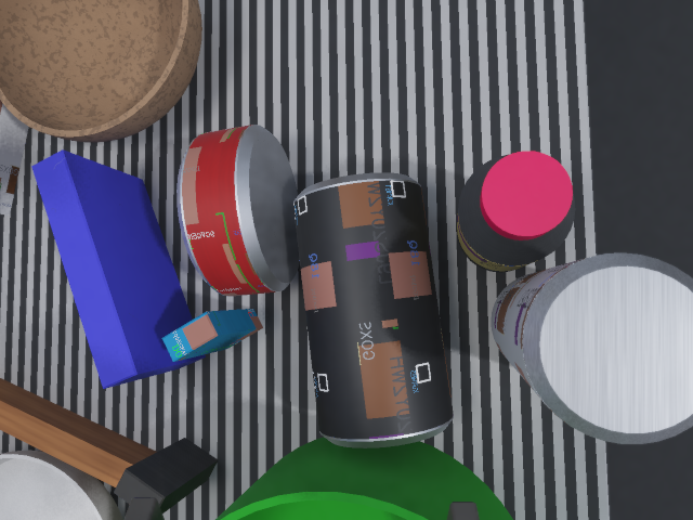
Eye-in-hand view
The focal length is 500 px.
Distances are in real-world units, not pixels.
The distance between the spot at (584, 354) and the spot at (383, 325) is 9.5 centimetres.
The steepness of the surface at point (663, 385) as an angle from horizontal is 0 degrees.
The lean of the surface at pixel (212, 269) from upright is 44 degrees.
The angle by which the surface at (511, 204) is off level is 0 degrees.
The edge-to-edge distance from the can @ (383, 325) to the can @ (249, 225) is 0.6 centimetres.
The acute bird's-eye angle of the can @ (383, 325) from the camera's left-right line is 83 degrees.
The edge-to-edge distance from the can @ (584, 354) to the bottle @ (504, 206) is 0.5 centimetres.
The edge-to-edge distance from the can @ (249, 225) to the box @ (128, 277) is 4.3 centimetres.
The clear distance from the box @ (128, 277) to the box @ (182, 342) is 1.3 centimetres.
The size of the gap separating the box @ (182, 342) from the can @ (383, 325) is 3.8 centimetres.
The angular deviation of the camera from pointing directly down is 13 degrees.
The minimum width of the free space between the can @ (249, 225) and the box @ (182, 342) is 0.8 centimetres.
